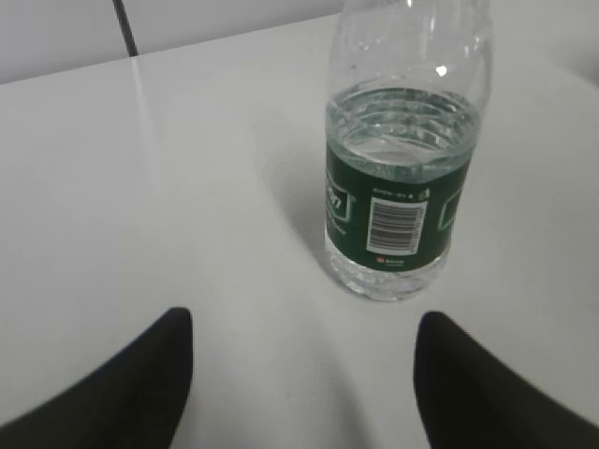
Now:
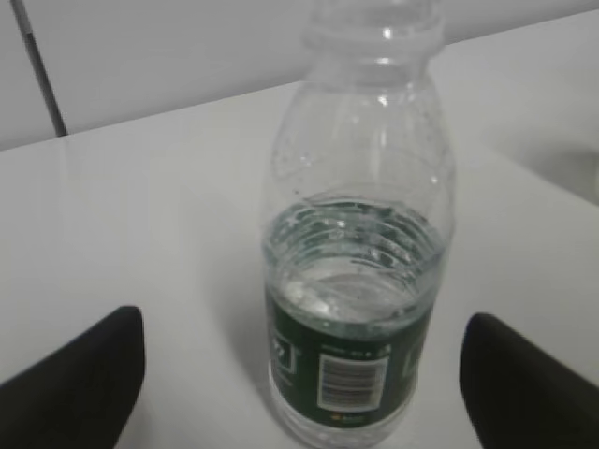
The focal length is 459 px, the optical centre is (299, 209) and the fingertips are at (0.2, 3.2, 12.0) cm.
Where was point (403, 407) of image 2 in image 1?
[438, 262]
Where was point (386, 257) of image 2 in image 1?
[430, 136]
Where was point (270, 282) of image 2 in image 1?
[333, 138]
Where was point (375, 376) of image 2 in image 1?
[415, 219]
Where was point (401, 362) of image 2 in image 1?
[437, 213]
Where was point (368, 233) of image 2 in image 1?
[415, 111]
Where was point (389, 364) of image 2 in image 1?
[427, 209]
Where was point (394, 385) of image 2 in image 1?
[430, 235]
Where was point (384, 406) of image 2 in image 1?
[421, 253]
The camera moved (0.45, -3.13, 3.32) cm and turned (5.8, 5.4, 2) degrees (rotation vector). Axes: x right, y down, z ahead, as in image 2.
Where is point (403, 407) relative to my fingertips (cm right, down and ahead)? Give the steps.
In image 1: (438, 262)
Lens distortion: small
Without the rotation = (438, 262) rotated by (-5.8, -5.4, -2) degrees = (396, 304)
Disparity in y = 304 - 407 = -103 px
Pixels from centre = 304 - 209 = 95 px
Depth = (focal length × move down - pixels from centre × move ahead) / disparity = (459 × (-3.13) - 95 × 3.32) / (-103) = (-1436.67 - 315.4) / (-103) = -1752.07 / (-103) = 17.0 cm
Right of the camera = (x - centre x) × depth / focal length = (403 - 299) × 17.0 / 459 = 3.9 cm
Down from the camera = (y - centre y) × depth / focal length = (407 - 209) × 17.0 / 459 = 7.3 cm
From the fingertips = (right, down, depth) - fingertips = (3.9, 7.3, 17.0) - (0.2, 3.2, 12.0) = (3.7, 4.1, 5.0) cm
If I closed now, would that point be between the fingertips? no
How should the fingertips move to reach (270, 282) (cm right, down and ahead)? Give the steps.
In image 1: (333, 138)
Lens distortion: small
Without the rotation = (333, 138) rotated by (-5.8, -5.4, -2) degrees = (288, 185)
Disparity in y = 185 - 282 = -97 px
Pixels from centre = 185 - 209 = -24 px
Depth = (focal length × move down - pixels from centre × move ahead) / disparity = (459 × (-3.13) - (-24) × 3.32) / (-97) = (-1436.67 - (-79.68)) / (-97) = -1356.99 / (-97) = 14.0 cm
Right of the camera = (x - centre x) × depth / focal length = (270 - 299) × 14.0 / 459 = -0.9 cm
Down from the camera = (y - centre y) × depth / focal length = (282 - 209) × 14.0 / 459 = 2.2 cm
From the fingertips = (right, down, depth) - fingertips = (-0.9, 2.2, 14.0) - (0.2, 3.2, 12.0) = (-1.1, -1.0, 2.0) cm
If I closed now, would that point be between the fingertips? no
